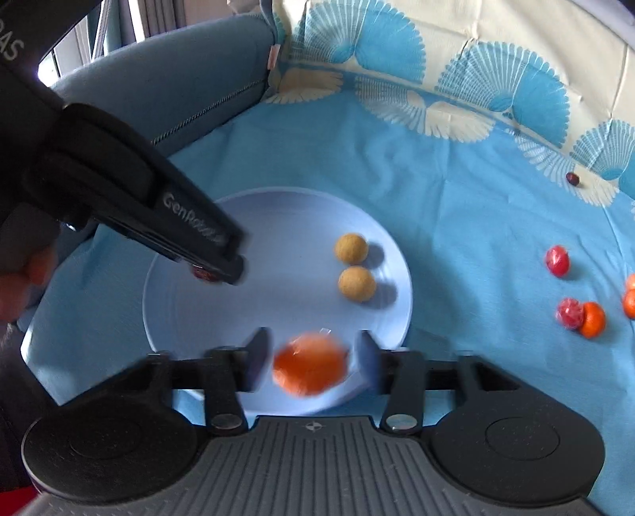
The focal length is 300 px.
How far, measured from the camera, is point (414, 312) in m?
0.219

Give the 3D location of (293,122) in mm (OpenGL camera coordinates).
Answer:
(-32, 214, -408)

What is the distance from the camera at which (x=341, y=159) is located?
0.347 meters

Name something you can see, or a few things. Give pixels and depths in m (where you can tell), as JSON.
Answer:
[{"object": "pale blue plate", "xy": [285, 222], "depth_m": 0.260}, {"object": "small dark fruit", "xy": [572, 179]}, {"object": "blurred orange fruit", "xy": [311, 365], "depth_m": 0.117}, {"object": "fan-patterned fabric", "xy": [456, 60], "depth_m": 0.382}]

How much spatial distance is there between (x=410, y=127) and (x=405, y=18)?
0.220m

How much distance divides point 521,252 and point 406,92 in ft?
1.204

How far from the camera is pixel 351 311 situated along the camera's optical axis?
0.691ft

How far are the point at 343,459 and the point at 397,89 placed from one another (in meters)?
0.570

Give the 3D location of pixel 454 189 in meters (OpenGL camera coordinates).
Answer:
(0.165, 0.091, -0.318)

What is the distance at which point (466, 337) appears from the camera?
0.669 feet

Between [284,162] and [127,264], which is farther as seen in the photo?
[284,162]

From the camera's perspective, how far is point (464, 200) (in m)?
0.308

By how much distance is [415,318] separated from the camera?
0.216 metres

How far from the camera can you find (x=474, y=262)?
0.251 metres

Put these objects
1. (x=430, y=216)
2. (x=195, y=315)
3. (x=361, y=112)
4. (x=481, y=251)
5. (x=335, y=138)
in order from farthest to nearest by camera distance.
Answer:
(x=361, y=112) > (x=335, y=138) > (x=430, y=216) > (x=481, y=251) > (x=195, y=315)

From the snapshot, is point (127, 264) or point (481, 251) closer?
point (127, 264)

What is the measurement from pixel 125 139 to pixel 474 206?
0.336m

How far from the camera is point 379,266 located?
8.95 inches
